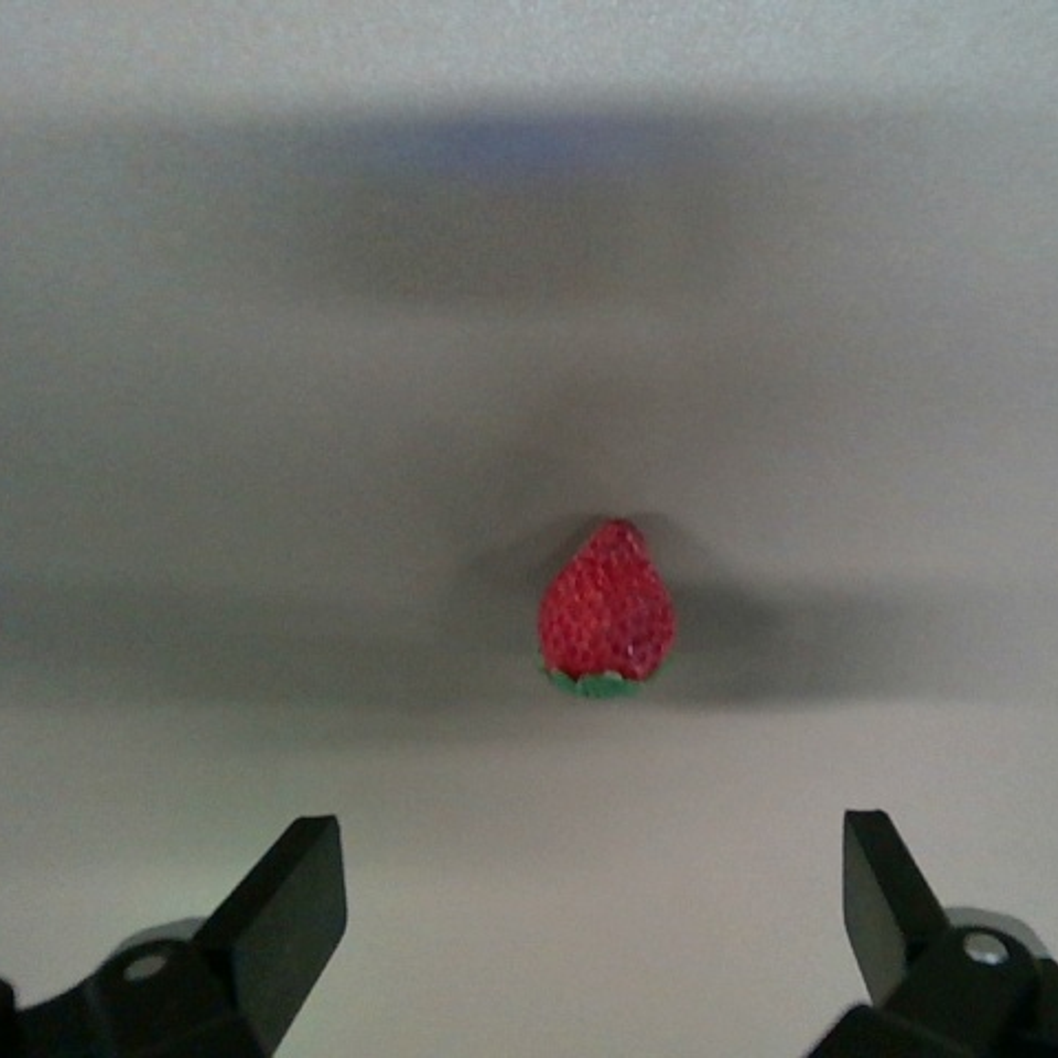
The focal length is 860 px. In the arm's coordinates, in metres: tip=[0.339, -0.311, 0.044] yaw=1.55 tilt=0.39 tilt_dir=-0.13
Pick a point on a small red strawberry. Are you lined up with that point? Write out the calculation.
Small red strawberry: at (605, 616)
Where the gripper would land: (613, 678)
Offset right in the image ≈ 0.001 m
Offset up in the image ≈ 0.034 m
Image right, in the arm's axes = (cos(yaw), sin(yaw)) = (cos(1.55), sin(1.55)) = (0.021, 1.000)
Image up, in the arm's axes = (-sin(yaw), cos(yaw)) = (-1.000, 0.021)
Move = offset right * image right + offset up * image up = 0.001 * (0.021, 1.000) + 0.034 * (-1.000, 0.021) = (-0.034, 0.002) m
Goal = tip + move = (0.339, -0.311) + (-0.034, 0.002) = (0.305, -0.309) m
Length of the move = sqrt((-0.034)^2 + 0.002^2) = 0.034 m
Lined up (within 0.02 m)? 0.034 >= 0.02, so no
